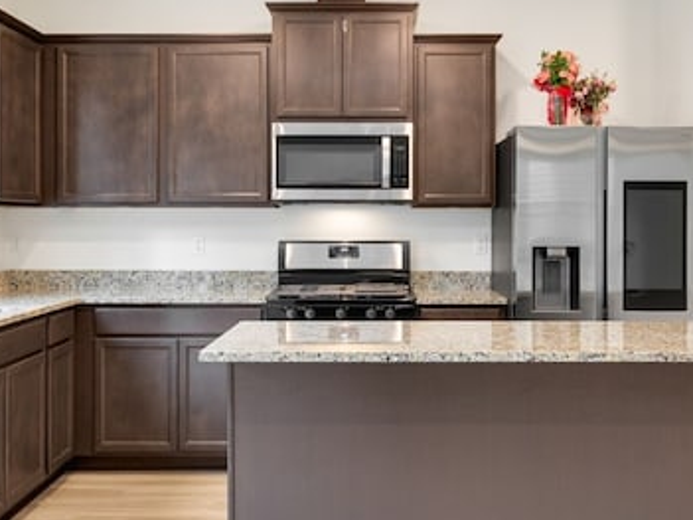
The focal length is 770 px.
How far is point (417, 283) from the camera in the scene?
14.8 feet

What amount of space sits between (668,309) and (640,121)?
127cm

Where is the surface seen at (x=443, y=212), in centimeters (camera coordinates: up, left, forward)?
(28, -57, 448)

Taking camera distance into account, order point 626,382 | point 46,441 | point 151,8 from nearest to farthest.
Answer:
point 626,382 → point 46,441 → point 151,8

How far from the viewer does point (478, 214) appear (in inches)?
176

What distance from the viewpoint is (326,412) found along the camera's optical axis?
2.38 m

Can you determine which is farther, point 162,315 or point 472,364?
point 162,315

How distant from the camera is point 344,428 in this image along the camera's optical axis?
7.80 ft

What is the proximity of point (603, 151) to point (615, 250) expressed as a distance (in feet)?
1.60

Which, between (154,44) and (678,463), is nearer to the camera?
(678,463)

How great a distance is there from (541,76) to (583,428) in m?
2.17

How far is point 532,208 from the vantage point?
3712mm

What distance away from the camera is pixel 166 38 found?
4.20m

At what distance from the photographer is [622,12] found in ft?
14.3

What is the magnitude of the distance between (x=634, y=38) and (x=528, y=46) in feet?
2.08

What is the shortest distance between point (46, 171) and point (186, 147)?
0.77 m

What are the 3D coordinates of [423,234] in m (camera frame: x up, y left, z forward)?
(0.15, -0.46, 4.51)

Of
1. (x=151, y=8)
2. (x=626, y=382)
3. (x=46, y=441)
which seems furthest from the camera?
(x=151, y=8)

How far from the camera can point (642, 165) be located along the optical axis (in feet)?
11.9

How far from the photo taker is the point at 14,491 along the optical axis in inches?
136

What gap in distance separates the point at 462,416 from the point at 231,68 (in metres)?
2.59

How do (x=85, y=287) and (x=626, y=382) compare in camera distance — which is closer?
(x=626, y=382)

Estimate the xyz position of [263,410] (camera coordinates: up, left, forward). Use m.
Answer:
(-0.45, 0.25, 2.39)
